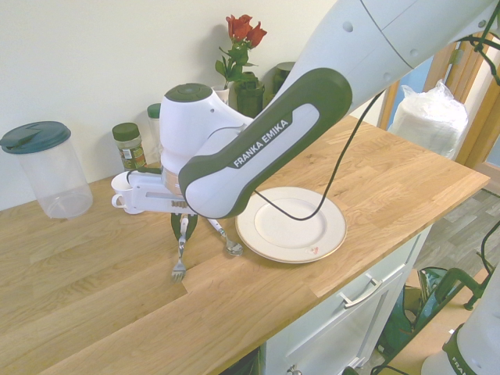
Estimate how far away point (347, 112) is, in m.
0.33
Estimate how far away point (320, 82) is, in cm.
29.9
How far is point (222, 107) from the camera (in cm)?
45.0
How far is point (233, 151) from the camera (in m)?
0.35
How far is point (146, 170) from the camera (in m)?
0.54
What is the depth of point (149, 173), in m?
0.55
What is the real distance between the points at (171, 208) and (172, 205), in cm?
0.9
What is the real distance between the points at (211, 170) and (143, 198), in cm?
25.2
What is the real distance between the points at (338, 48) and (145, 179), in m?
0.39
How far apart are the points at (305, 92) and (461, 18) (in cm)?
14.6
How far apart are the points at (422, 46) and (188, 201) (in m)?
0.31
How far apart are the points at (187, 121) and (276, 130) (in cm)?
16.2
